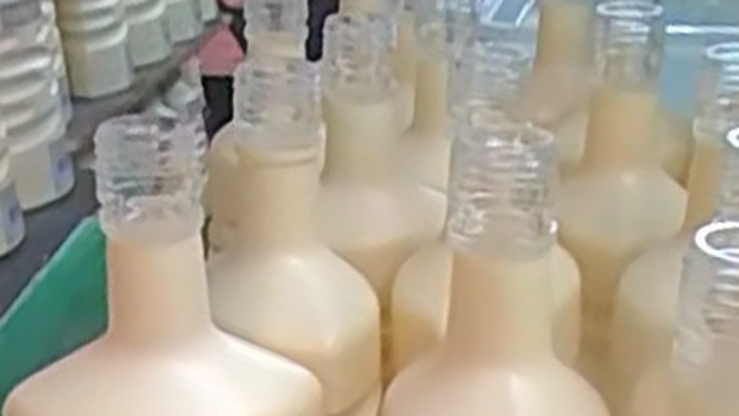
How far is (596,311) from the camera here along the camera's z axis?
0.521 metres

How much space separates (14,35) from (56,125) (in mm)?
77

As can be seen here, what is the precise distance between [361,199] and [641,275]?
116 millimetres

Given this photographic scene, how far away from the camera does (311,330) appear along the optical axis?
433 millimetres

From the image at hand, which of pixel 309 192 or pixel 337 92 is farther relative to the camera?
pixel 337 92

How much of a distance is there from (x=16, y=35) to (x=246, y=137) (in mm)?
524

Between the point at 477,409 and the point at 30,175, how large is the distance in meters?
0.667

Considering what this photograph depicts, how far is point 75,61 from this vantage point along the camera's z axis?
1.157 metres

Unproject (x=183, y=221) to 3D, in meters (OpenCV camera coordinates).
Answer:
(-0.056, 0.004, 0.377)

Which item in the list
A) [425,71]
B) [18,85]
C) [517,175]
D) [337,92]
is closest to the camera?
[517,175]

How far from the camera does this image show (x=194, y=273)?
376 millimetres

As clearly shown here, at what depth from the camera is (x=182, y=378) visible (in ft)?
1.233

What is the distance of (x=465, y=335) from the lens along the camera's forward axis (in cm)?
37.1

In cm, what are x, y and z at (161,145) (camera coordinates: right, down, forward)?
(-6.0, -1.8, 36.2)

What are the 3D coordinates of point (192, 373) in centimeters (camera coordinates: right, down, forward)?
(-5.3, 5.0, 37.7)

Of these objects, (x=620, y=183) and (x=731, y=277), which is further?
(x=620, y=183)

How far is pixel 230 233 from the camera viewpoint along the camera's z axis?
0.439 m

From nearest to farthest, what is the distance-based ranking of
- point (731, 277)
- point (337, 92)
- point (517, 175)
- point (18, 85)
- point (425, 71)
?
point (731, 277) < point (517, 175) < point (337, 92) < point (425, 71) < point (18, 85)

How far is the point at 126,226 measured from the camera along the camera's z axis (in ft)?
1.211

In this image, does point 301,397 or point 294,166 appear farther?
point 294,166

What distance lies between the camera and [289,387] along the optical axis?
39.1cm

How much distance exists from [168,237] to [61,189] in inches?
24.15

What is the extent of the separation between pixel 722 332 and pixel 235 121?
8.35 inches
